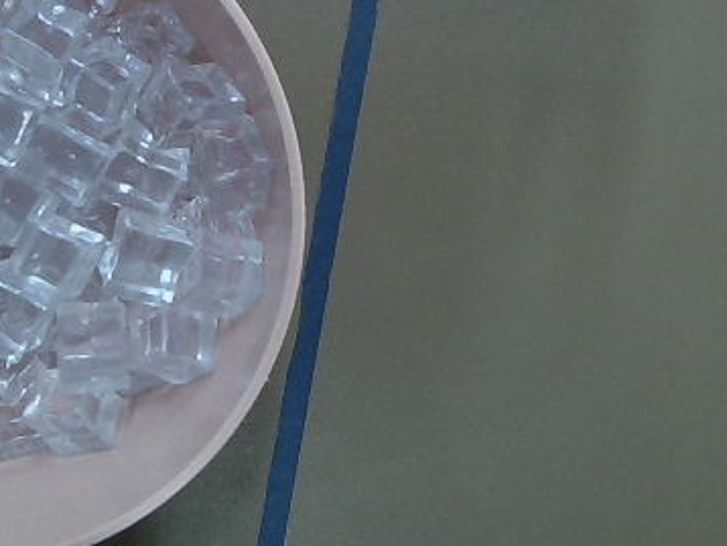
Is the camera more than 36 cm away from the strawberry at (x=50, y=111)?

I can't see the strawberry here.

